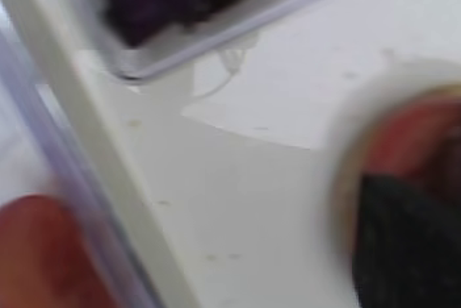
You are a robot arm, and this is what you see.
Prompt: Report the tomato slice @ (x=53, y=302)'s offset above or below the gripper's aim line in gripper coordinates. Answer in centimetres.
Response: 8.1 cm down

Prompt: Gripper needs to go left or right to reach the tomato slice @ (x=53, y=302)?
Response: left

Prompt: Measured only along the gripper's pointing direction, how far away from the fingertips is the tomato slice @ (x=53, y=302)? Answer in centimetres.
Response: 7.3 cm

